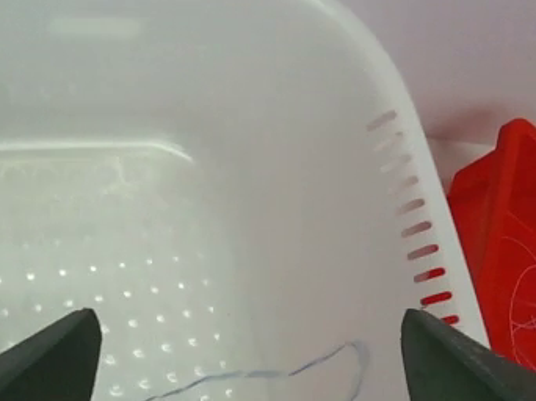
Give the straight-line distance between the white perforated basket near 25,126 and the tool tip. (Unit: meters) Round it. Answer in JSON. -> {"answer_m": 0.26}
